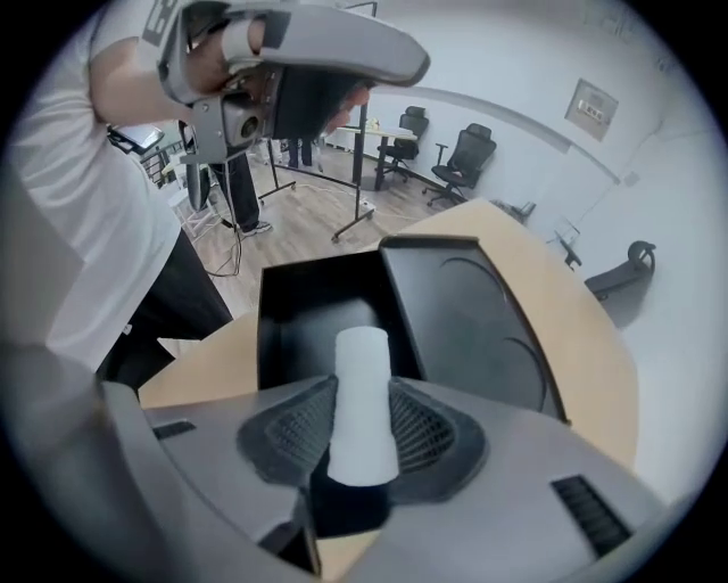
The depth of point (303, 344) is 21 centimeters.
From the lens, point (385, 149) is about 206 centimeters away.
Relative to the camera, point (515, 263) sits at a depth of 34 centimeters.
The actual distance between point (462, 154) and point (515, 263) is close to 253 centimeters.
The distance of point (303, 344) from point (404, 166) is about 357 centimeters.
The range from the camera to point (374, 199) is 206 centimeters.
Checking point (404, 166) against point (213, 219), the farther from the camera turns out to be point (404, 166).
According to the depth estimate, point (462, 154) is 179 centimeters from the camera.
